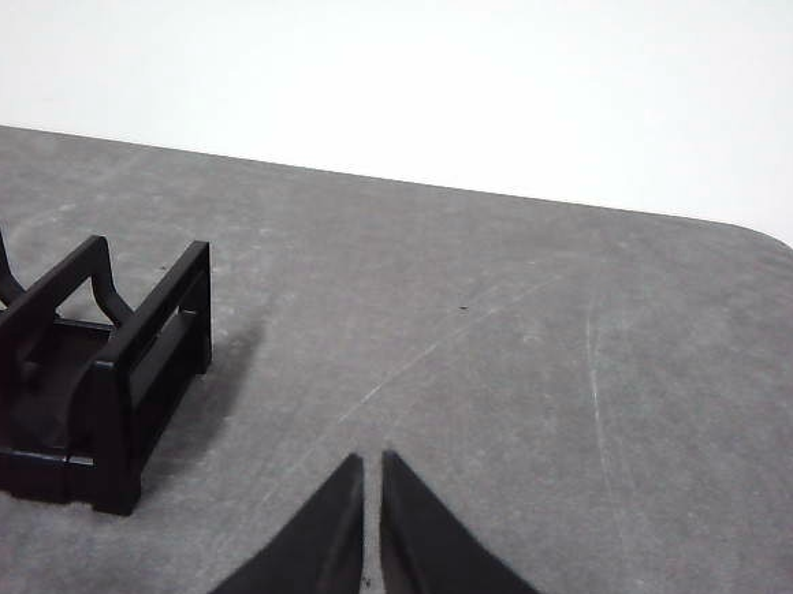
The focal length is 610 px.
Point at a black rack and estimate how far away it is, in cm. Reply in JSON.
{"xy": [48, 408], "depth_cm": 28.0}
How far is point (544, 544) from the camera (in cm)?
27.9
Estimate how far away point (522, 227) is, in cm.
63.0
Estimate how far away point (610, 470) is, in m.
0.327
